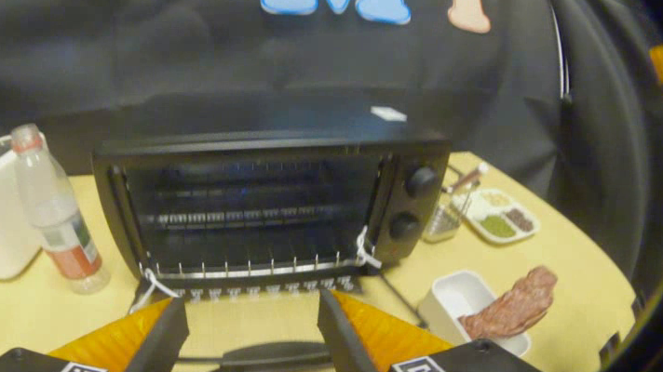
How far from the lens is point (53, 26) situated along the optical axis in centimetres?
28.9

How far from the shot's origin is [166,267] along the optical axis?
0.28 meters

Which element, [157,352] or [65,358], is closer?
[65,358]

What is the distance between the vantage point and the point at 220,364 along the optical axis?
0.22 m

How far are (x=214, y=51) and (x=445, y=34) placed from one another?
0.55 meters

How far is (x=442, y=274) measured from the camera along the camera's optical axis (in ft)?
1.26

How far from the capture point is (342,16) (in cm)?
51.3

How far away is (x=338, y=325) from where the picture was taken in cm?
11.8

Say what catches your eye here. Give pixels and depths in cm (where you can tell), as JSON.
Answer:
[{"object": "small white tray", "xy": [453, 291], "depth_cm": 34.0}, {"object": "door handle", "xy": [267, 360], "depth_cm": 22.5}, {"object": "black electric oven", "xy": [263, 200]}, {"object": "plastic bottle", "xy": [59, 215], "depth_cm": 19.8}]

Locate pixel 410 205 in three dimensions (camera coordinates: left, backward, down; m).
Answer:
(-0.088, -0.322, 0.025)

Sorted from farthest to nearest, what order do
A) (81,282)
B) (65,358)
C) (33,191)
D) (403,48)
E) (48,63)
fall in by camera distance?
(403,48) → (48,63) → (81,282) → (33,191) → (65,358)

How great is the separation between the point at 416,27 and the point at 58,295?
86.7 centimetres

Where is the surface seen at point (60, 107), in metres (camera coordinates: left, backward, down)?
(0.513, -0.380, -0.175)

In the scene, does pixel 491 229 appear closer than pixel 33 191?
No

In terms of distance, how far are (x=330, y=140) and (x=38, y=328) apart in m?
0.41

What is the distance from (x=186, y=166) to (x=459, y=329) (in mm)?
323

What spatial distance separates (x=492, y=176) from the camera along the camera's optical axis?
2.262 feet

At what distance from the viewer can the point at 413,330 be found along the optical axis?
0.11 m
